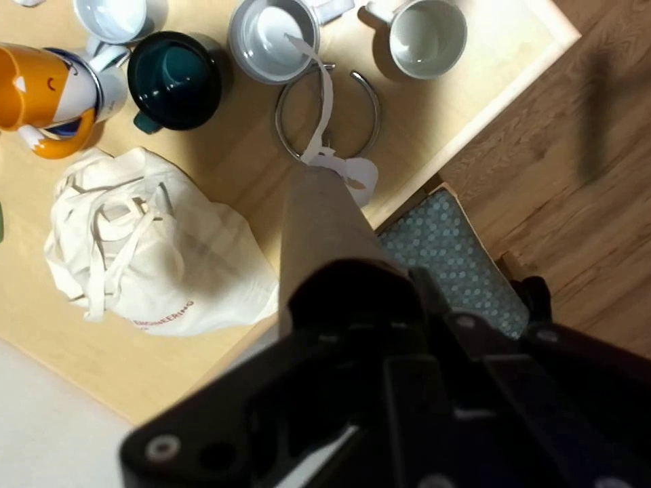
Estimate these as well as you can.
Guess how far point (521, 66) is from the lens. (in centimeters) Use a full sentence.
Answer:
The estimated depth of point (521, 66) from the camera is 59.5 centimeters.
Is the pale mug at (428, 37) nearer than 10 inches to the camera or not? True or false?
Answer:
false
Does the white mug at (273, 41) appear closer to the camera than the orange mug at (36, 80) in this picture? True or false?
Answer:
false
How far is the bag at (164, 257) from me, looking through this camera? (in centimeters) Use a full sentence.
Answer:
Seen from the camera, the bag at (164, 257) lies at a depth of 59.3 centimeters.
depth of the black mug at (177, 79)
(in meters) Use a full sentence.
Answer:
The black mug at (177, 79) lies at roughly 0.610 meters from the camera.
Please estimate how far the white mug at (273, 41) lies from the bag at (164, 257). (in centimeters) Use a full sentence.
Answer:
Going straight from the white mug at (273, 41) to the bag at (164, 257) covers 28.0 centimeters.
